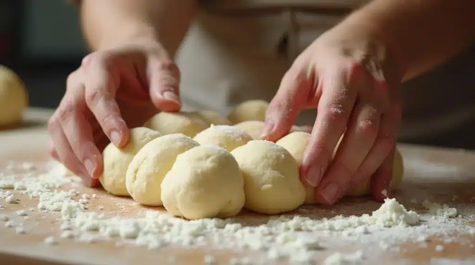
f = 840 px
1. Judging by depth only, is point (180, 21) nearer to the viewer than the cluster of dough balls at (211, 164)?
no
2. what is distance of point (118, 191) to the camera
(in centimetres)
77.4
3. Which is farther away in this picture, point (122, 94) or point (346, 162)?
point (122, 94)
4. Length of the straight line joining point (122, 94) and the cluster of dough balls at (211, 164)? (in centimetres)
21.8
5. How far are point (118, 191) and point (346, 162) from each other? (in centimetres)
21.1
